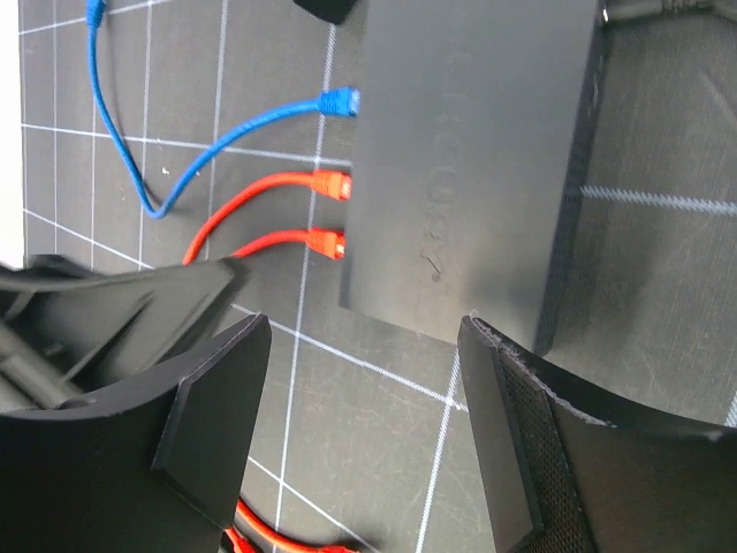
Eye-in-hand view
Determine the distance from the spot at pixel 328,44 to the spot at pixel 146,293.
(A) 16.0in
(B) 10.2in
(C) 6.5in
C

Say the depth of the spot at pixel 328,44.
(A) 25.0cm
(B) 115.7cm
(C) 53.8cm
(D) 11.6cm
A

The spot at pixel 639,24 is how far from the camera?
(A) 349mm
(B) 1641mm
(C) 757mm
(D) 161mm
D

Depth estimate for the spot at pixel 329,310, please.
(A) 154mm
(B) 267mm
B

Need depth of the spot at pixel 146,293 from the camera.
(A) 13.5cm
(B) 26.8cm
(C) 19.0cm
C

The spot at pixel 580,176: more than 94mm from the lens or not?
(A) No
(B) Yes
B

